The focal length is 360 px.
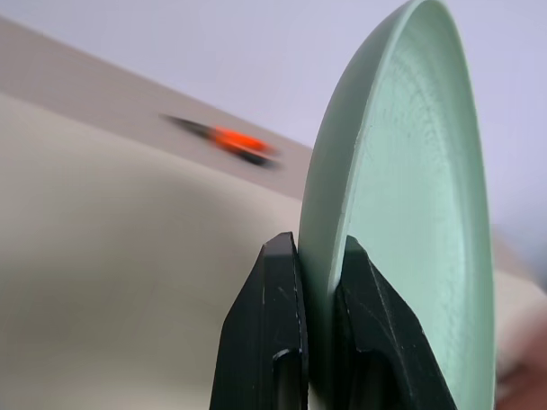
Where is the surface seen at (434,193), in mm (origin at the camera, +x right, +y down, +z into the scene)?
(92, -6, 201)

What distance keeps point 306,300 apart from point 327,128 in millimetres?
40

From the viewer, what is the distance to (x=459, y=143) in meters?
0.207

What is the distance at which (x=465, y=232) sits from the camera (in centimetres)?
22.2

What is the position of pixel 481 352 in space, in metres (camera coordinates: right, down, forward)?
(0.123, 0.088, 0.205)

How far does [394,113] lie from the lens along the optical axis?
0.154 meters

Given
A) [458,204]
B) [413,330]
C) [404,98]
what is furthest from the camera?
[458,204]

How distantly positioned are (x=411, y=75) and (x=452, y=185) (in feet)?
0.284

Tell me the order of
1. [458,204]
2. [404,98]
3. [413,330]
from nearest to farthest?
[413,330]
[404,98]
[458,204]

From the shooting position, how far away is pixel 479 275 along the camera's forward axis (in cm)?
21.9

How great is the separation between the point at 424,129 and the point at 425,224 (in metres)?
0.050

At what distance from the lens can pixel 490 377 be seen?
20.2cm

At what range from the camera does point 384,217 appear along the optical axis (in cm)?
15.1

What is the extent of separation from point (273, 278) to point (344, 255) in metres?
0.015

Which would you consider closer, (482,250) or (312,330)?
(312,330)

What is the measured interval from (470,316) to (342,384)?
0.611ft

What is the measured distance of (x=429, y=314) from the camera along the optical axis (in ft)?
0.612

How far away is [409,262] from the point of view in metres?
0.172

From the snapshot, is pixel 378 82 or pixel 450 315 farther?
pixel 450 315

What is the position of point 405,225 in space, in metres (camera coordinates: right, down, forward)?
(0.063, 0.010, 0.170)

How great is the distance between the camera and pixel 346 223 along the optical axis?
7.0cm

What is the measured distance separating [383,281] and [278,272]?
21mm

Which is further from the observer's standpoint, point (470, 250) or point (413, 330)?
point (470, 250)
